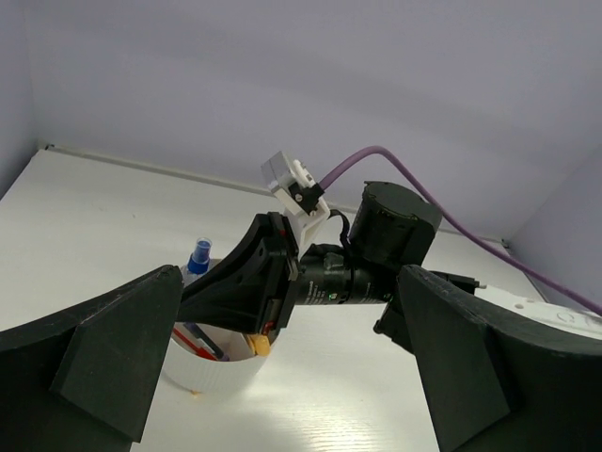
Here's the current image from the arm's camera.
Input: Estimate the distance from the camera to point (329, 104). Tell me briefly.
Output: Roughly 72.5 centimeters from the viewpoint.
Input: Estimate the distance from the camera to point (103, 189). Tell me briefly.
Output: Roughly 62.0 centimeters from the viewpoint.
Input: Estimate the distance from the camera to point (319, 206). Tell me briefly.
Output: Roughly 28.4 centimeters from the viewpoint.
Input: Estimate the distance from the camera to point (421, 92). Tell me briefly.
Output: Roughly 73.6 centimeters from the viewpoint.
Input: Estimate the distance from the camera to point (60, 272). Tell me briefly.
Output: Roughly 47.7 centimeters from the viewpoint.
